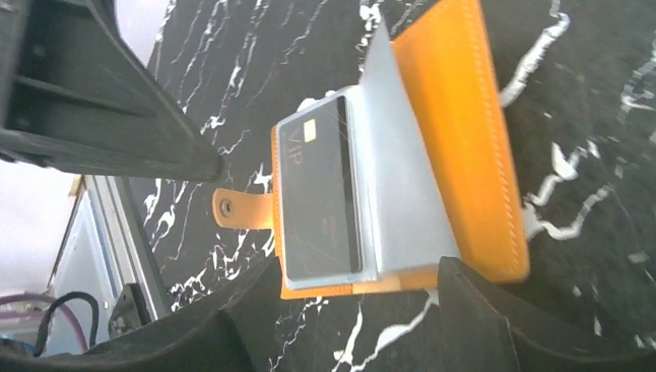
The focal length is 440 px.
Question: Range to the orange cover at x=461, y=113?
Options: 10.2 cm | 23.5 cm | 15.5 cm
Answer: 15.5 cm

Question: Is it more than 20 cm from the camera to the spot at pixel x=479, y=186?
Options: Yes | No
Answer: No

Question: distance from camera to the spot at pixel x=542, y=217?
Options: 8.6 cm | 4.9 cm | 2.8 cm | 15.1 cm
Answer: 15.1 cm

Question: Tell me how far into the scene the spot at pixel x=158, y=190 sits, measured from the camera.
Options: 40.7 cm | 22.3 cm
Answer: 40.7 cm

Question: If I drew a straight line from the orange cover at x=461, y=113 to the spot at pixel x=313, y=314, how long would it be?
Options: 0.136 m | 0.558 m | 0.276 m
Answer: 0.136 m

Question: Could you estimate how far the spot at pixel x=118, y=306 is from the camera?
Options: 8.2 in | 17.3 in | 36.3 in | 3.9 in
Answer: 17.3 in

